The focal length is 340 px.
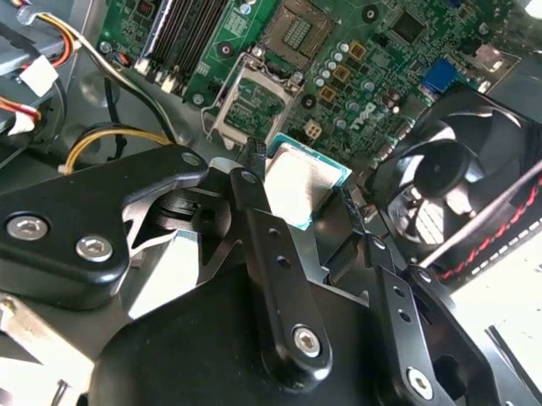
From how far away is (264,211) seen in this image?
3.98 inches

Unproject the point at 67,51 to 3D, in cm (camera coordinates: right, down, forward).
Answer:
(-13.2, -9.7, 21.5)

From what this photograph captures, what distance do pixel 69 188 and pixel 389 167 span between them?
213 millimetres

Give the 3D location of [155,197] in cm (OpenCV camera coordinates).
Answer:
(-3.2, -0.1, 9.4)

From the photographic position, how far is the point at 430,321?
0.11 m

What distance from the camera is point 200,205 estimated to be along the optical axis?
10.8 centimetres

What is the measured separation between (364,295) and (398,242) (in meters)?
0.12

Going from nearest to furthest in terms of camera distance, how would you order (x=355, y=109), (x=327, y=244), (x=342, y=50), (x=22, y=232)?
(x=22, y=232) → (x=327, y=244) → (x=342, y=50) → (x=355, y=109)

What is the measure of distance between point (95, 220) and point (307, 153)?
9.1 centimetres

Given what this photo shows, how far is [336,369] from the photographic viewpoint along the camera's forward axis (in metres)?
0.07

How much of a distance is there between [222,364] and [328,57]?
0.24 m

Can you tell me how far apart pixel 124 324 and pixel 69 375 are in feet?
0.04

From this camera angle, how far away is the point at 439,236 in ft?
0.60

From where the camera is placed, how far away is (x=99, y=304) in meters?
0.07

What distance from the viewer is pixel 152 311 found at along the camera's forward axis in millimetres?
66

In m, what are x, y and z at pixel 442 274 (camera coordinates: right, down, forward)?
(0.095, 0.041, 0.183)

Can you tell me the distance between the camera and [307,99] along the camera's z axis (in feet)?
0.88

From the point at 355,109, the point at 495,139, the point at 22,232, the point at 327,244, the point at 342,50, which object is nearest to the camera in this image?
the point at 22,232

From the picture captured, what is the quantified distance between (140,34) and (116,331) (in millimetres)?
230

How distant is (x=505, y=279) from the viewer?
0.17 meters

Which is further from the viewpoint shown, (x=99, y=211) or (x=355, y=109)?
(x=355, y=109)

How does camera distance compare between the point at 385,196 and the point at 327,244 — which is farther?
the point at 385,196
